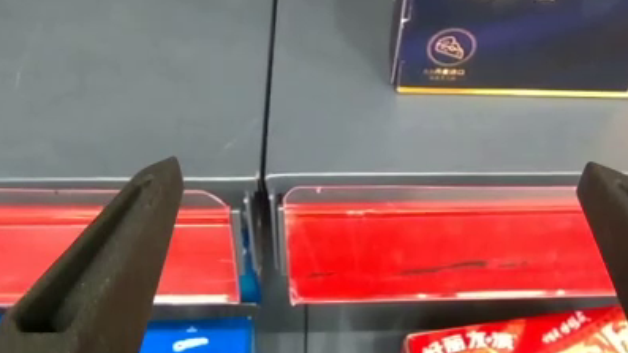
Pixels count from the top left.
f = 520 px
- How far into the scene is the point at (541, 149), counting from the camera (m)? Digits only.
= 0.192
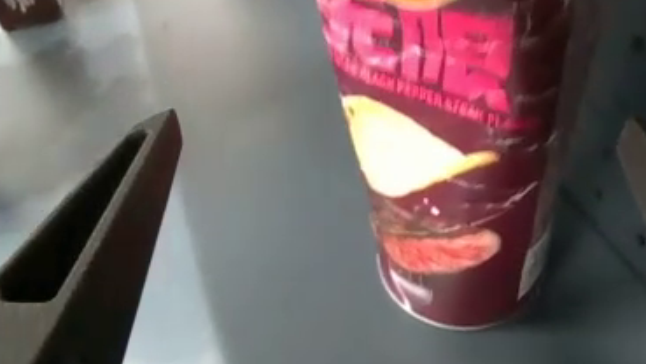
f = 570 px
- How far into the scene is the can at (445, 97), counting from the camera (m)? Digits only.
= 0.129
